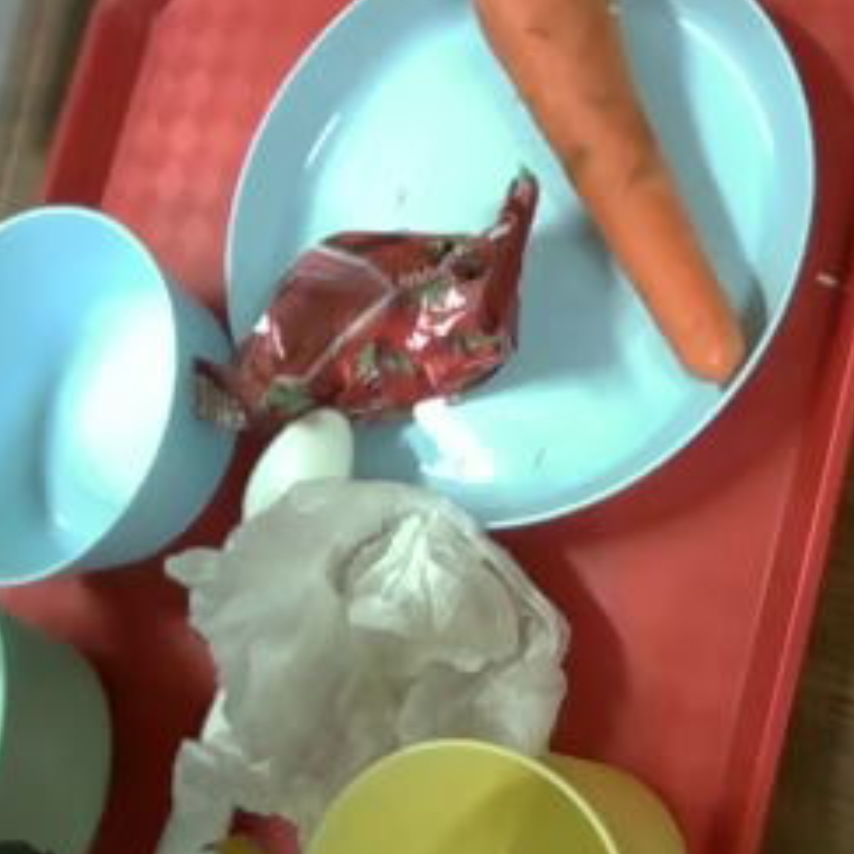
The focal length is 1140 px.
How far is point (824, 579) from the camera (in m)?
0.299
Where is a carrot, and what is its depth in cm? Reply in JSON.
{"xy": [607, 120], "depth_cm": 30.8}
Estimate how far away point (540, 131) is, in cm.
32.3
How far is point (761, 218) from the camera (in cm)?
31.3
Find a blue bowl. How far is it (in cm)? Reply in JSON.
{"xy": [61, 386], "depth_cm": 39.0}
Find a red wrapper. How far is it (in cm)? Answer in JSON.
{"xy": [376, 334], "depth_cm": 32.0}
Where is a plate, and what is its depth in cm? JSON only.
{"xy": [376, 159], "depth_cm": 36.5}
